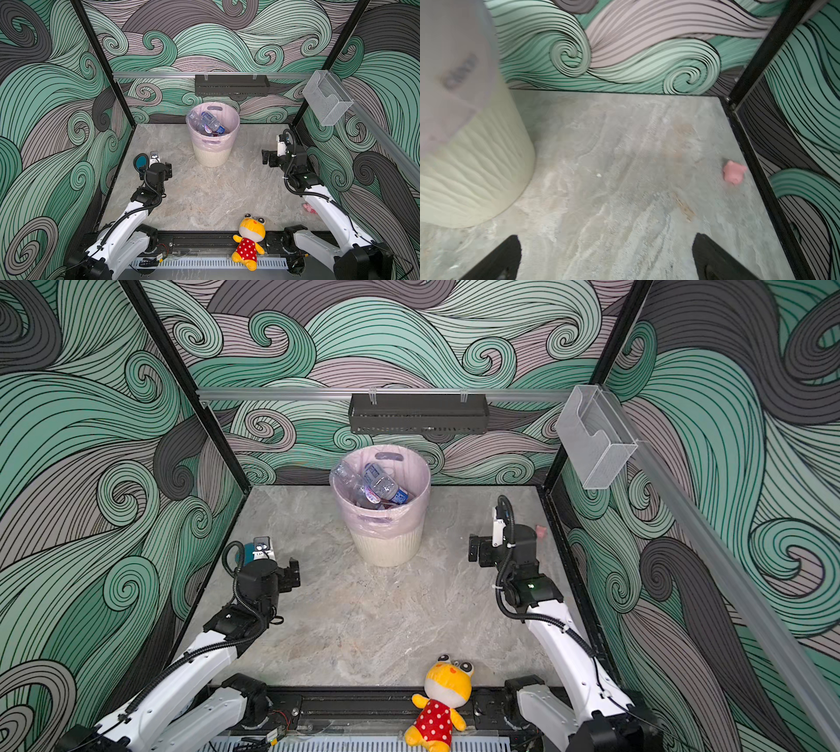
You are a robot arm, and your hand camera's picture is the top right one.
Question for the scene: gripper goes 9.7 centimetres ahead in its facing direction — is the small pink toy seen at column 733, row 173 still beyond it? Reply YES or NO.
YES
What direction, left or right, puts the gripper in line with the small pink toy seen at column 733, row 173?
right
